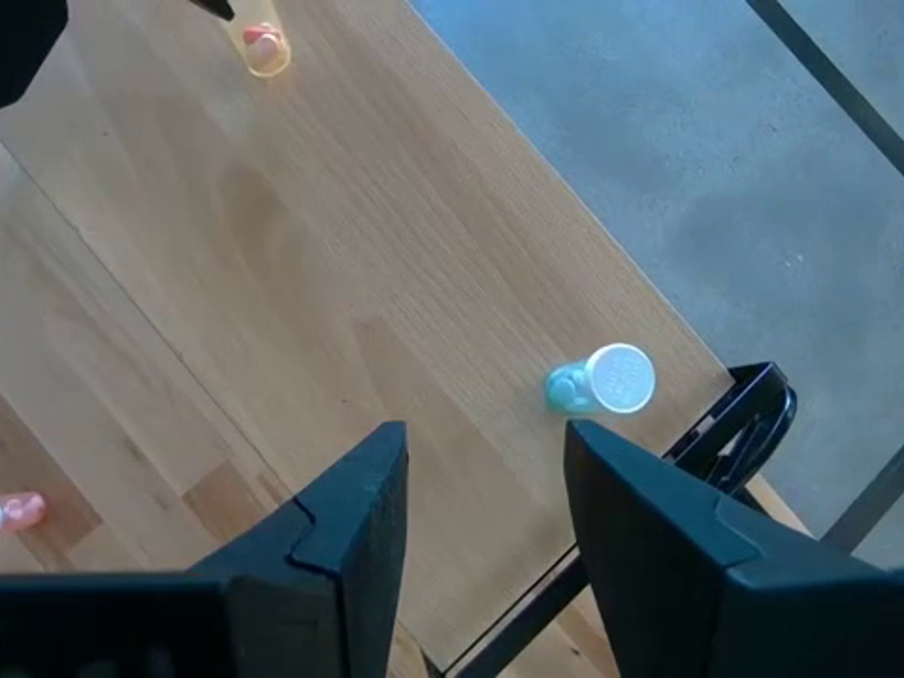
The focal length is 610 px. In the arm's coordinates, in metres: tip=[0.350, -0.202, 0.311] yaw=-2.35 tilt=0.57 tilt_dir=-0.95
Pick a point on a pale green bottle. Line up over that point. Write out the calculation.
Pale green bottle: at (599, 383)
Where the gripper would land: (421, 457)
Offset right in the image ~ 0.061 m
Offset up in the image ~ 0.026 m
Image right, in the arm's axes = (cos(yaw), sin(yaw)) = (cos(-2.35), sin(-2.35)) = (-0.703, -0.711)
Image up, in the arm's axes = (-sin(yaw), cos(yaw)) = (0.711, -0.703)
Move = offset right * image right + offset up * image up = 0.061 * (-0.703, -0.711) + 0.026 * (0.711, -0.703) = (-0.024, -0.062) m
New position = tip + move = (0.350, -0.202) + (-0.024, -0.062) = (0.326, -0.264) m
Distance to move = sqrt((-0.024)**2 + (-0.062)**2) = 0.066 m
Already lined up (within 0.02 m)? 0.066 >= 0.02, so no
